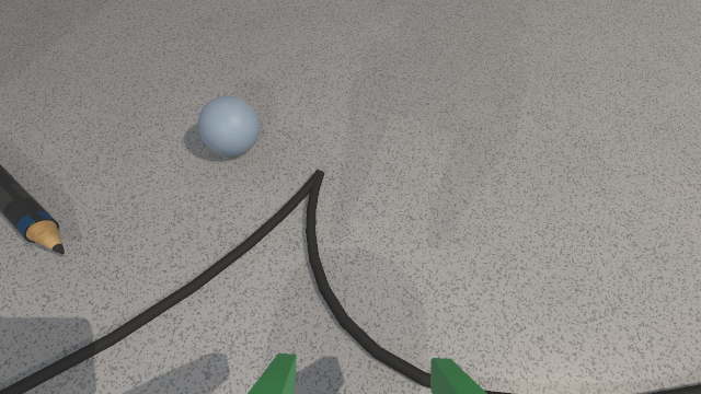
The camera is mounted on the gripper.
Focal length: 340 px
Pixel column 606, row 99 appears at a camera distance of 12.2 in.
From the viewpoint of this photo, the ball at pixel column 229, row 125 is 9.0 in away.
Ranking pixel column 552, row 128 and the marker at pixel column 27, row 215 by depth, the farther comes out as pixel column 552, row 128.
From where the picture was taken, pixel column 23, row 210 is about 8.2 in away.
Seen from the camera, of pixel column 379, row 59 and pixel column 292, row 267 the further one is pixel column 379, row 59.
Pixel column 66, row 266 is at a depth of 8.2 in.
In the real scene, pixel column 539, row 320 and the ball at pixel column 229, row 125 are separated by 9.0 in, point to point.
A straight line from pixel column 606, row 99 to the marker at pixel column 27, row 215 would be 17.9 in long.
